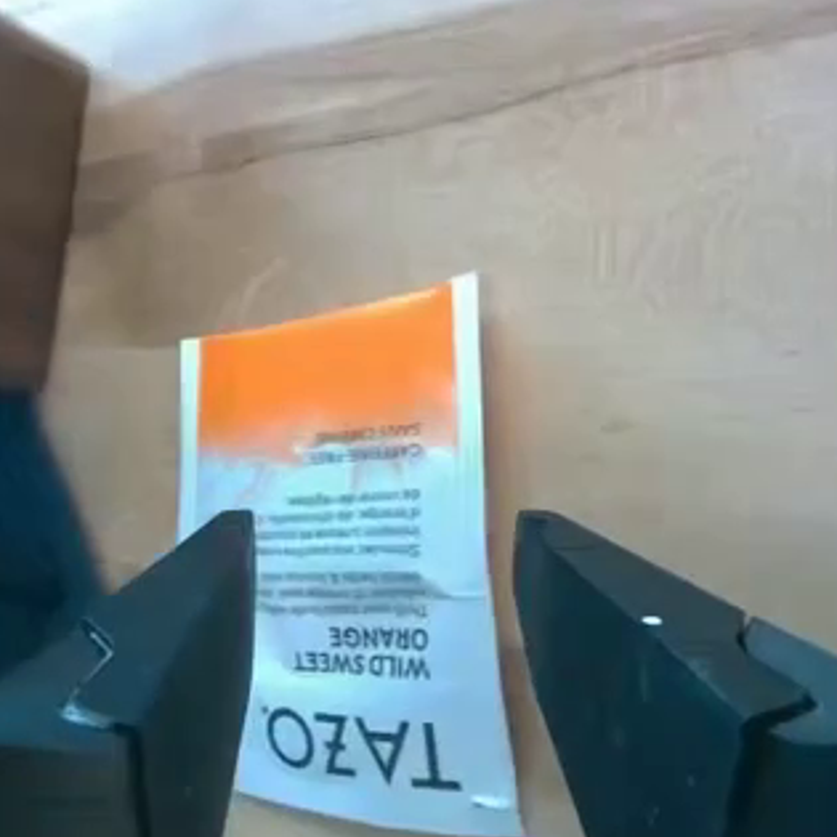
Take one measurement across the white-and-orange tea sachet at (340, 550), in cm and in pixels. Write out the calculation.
Physical span ≈ 8.2 cm
Edge pixels: (322, 315), (362, 821)
Span in pixels = √((362 − 322)² + (821 − 315)²) = 508 px
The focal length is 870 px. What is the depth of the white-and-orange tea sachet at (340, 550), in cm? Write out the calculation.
Distance = focal length × physical span / span in pixels = 870 × 8.2 / 508 = 14.0 cm
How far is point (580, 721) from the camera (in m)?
0.087
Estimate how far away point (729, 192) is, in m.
0.113
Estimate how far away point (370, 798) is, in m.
0.134
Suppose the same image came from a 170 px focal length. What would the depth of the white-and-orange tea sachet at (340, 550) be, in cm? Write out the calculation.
Distance = focal length × physical span / span in pixels = 170 × 8.2 / 508 = 2.7 cm
